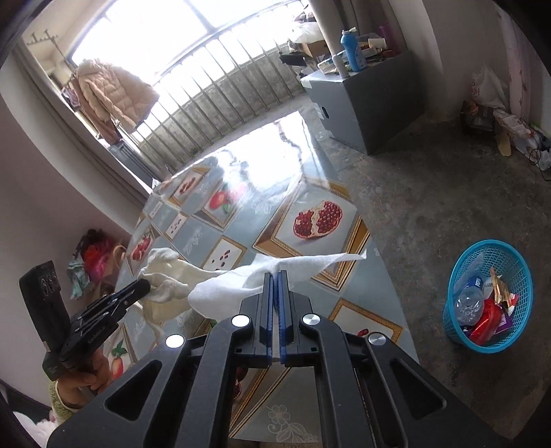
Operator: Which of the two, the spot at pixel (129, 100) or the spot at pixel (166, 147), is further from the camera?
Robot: the spot at pixel (166, 147)
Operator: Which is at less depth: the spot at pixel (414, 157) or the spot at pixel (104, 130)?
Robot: the spot at pixel (414, 157)
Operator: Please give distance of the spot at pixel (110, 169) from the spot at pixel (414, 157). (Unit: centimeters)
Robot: 175.9cm
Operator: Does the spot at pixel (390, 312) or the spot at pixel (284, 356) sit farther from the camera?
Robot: the spot at pixel (390, 312)
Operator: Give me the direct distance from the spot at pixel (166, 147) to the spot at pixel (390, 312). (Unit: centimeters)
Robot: 266.2cm
